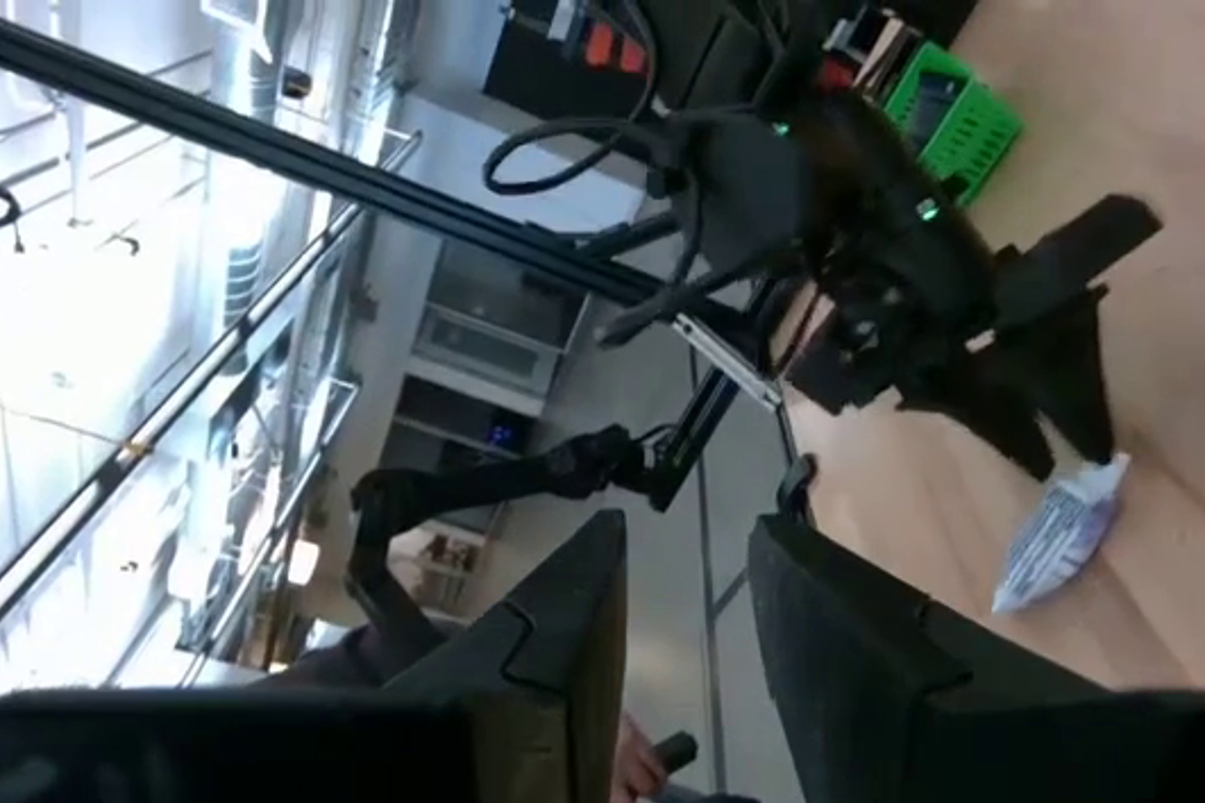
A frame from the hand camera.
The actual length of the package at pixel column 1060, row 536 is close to 81 mm.
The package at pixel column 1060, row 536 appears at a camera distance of 337 mm.
